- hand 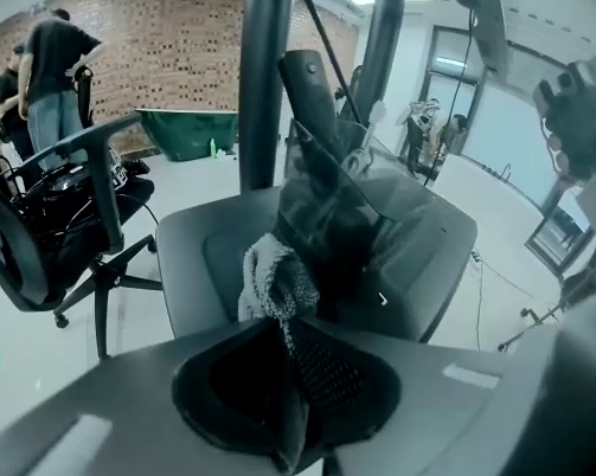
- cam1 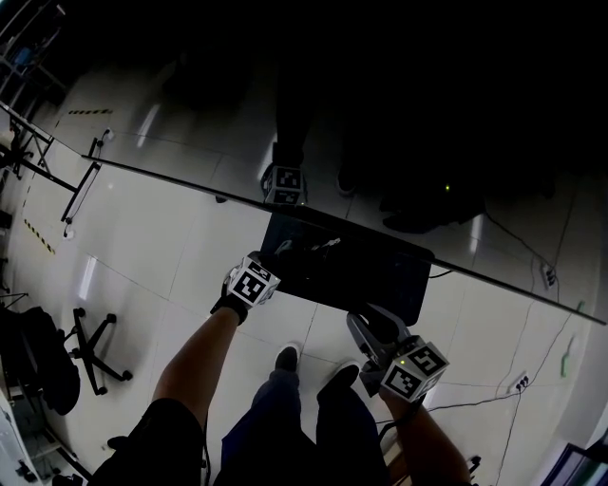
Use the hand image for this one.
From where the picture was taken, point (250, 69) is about thirteen centimetres away.
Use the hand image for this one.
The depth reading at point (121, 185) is thirty-eight centimetres.
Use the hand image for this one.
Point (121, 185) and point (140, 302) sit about sixty-three centimetres from each other.
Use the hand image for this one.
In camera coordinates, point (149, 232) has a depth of ninety-nine centimetres.
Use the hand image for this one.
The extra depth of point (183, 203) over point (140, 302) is fifty-eight centimetres.
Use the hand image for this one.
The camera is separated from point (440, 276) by seventeen centimetres.
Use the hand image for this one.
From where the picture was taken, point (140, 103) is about one hundred thirty-eight centimetres away.
